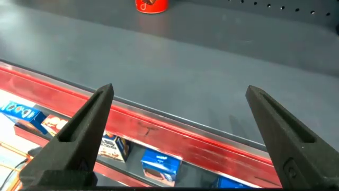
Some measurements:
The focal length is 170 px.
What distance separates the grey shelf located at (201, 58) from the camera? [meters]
0.228m.
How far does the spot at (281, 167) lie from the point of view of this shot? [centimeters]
Around 8.5cm.
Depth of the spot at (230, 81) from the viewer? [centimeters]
That's 20.4cm.
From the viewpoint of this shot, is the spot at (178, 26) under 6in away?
nope
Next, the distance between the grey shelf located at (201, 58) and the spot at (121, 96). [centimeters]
Around 11.4cm, point to point.
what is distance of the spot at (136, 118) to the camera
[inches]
6.9in, roughly.
